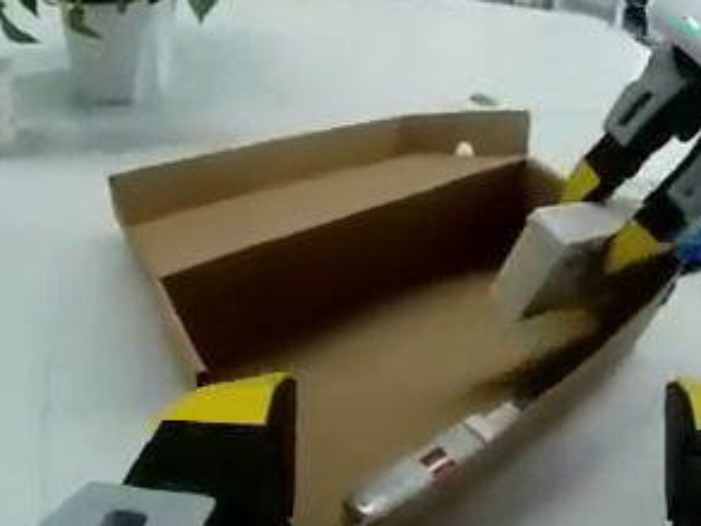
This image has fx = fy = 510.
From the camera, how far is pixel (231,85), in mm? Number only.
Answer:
610
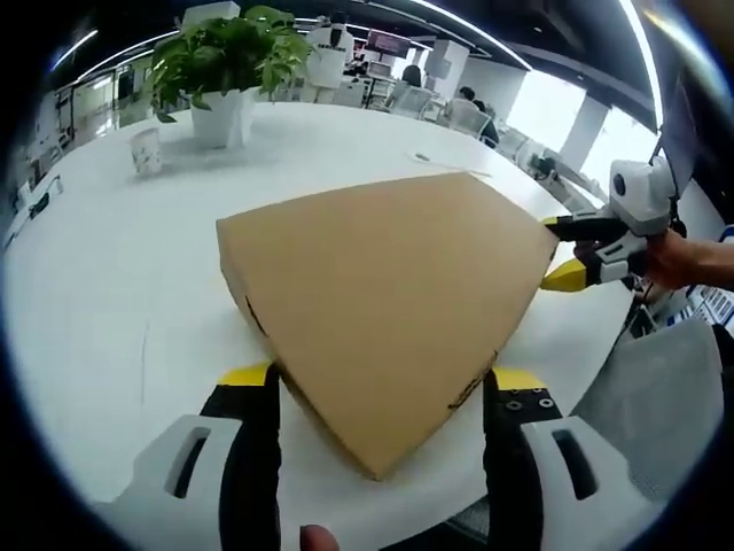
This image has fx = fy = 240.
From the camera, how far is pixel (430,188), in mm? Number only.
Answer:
209
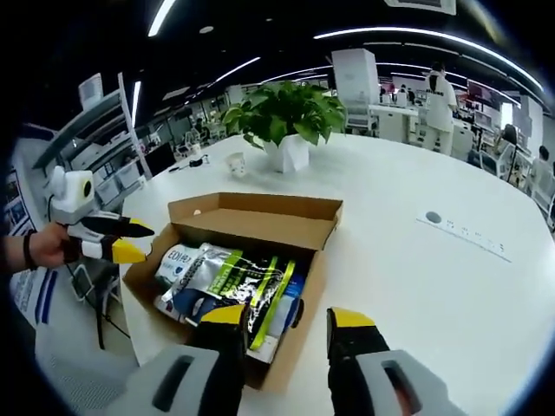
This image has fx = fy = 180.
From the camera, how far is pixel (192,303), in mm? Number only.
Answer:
187
